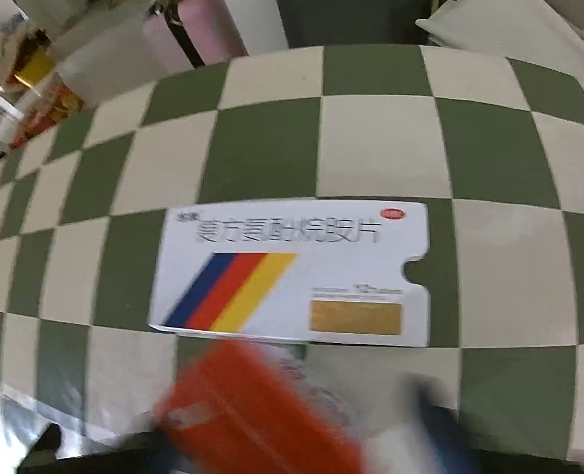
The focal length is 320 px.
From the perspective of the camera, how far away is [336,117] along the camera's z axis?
20.5cm

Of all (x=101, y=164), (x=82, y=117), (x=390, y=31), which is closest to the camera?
(x=101, y=164)

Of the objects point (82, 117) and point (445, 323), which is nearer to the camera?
point (445, 323)

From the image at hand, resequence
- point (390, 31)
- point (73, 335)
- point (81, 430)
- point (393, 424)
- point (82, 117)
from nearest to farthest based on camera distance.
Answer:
point (393, 424)
point (81, 430)
point (73, 335)
point (82, 117)
point (390, 31)

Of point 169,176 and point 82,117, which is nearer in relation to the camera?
point 169,176

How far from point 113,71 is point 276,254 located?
92.77 inches

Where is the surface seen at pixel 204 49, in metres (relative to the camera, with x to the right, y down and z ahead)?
(-0.339, -0.748, 1.074)

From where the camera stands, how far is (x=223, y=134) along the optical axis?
0.221 meters

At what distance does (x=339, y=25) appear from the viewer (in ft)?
2.477

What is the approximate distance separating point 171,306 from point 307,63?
0.207 m

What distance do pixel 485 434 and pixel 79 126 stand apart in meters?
0.443

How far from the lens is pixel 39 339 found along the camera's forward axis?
20.4 centimetres

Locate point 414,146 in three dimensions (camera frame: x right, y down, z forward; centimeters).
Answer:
(7.4, -5.9, 18.4)

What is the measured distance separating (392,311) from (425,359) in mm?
29

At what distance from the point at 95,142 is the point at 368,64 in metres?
0.256

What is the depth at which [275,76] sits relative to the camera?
0.771 ft

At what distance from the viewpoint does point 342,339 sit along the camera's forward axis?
149 millimetres

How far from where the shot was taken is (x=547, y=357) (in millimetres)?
122

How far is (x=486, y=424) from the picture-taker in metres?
0.118

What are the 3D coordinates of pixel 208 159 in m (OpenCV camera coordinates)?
(-0.058, -0.056, 0.216)

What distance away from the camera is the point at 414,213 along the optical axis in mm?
168

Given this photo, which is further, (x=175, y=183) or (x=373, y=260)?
(x=175, y=183)

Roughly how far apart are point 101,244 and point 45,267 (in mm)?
82
